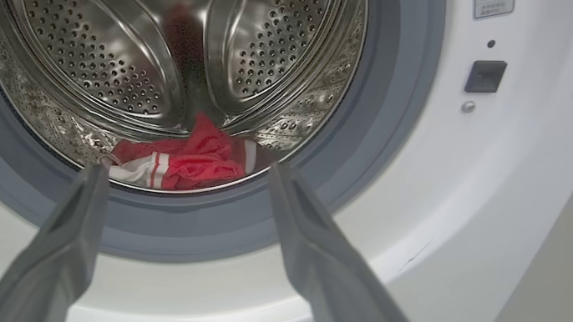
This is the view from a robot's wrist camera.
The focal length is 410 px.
**What depth does the camera see the spot at column 206, row 241 at? A rough figure will do.**
0.34 meters

**Pick the nearer of the spot at column 152, row 64 and the spot at column 190, row 263.**
The spot at column 190, row 263

**Assess if the spot at column 410, row 88 is at a larger distance from the camera than the spot at column 64, row 37.**
Nope

**I'd like to know the distance between the spot at column 412, row 121 and the spot at column 152, row 64. A rough figure will do.**
0.45 meters

**Report the depth value at the spot at column 412, row 121. A rough figure will do.**
0.31 meters

**i need the depth for the spot at column 571, row 1
A rough figure will do.**
0.27 meters

**What's the length of the vector from the spot at column 190, row 263 to the spot at column 64, row 37? A rough figure will do.**
0.44 meters

